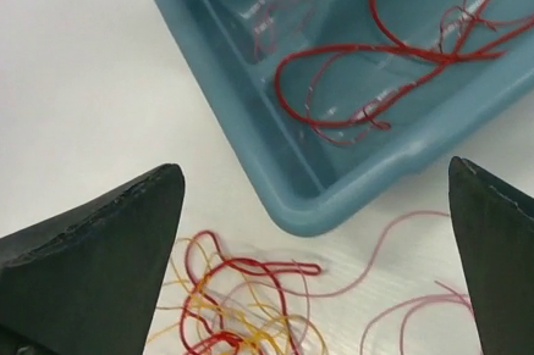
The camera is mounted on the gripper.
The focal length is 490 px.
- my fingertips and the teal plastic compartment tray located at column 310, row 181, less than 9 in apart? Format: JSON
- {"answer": true}
